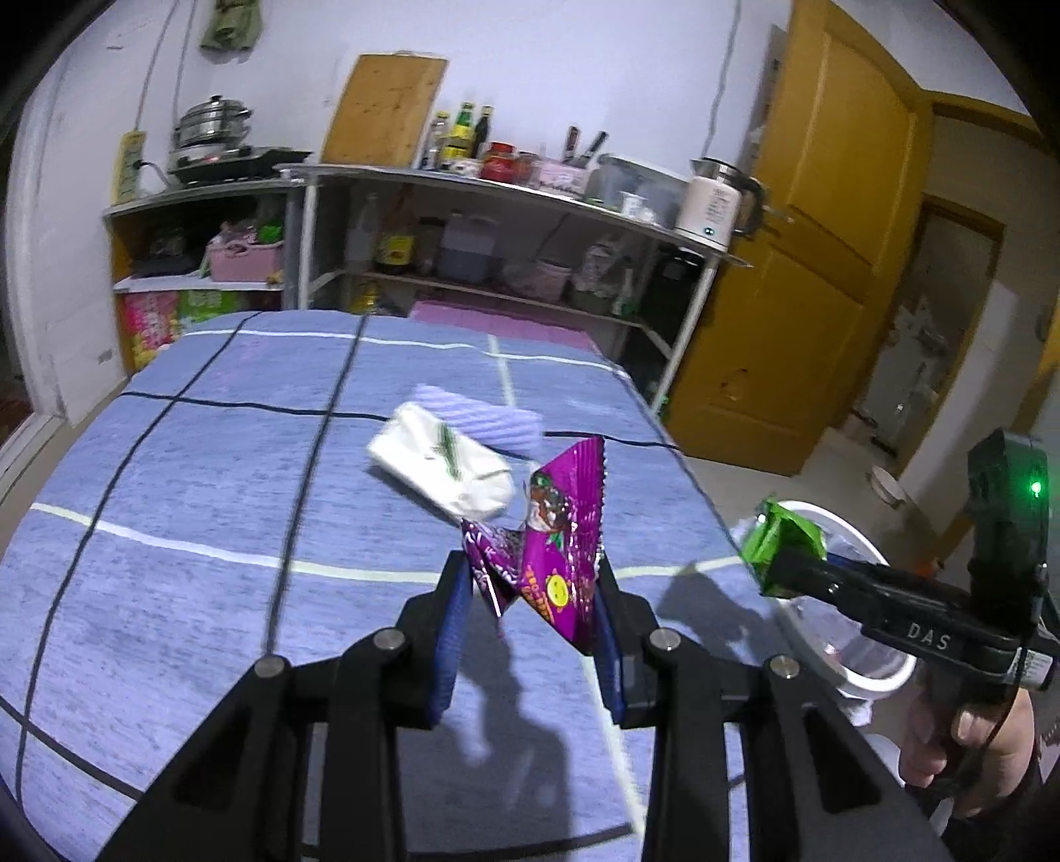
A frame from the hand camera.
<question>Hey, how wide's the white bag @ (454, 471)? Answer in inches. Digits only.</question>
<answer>1.8</answer>
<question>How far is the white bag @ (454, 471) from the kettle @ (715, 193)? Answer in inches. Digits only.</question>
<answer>38.0</answer>
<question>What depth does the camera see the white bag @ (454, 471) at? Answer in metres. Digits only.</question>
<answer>0.258</answer>
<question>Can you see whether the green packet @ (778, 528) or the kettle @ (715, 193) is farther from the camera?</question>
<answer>kettle</answer>
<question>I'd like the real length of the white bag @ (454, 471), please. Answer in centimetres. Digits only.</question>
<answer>9.6</answer>
